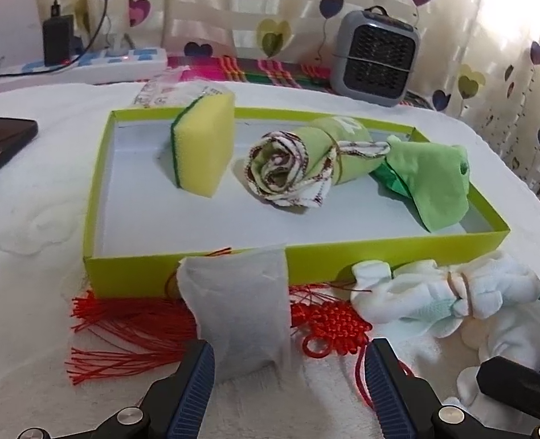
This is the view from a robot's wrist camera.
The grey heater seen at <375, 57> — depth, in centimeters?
43.4

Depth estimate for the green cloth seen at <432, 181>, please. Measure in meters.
0.240

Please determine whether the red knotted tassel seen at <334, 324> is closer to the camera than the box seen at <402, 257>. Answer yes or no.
Yes

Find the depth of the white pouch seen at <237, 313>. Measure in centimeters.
14.1

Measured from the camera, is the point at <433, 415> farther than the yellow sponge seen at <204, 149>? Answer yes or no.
No

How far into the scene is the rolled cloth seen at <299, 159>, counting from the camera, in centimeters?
20.9

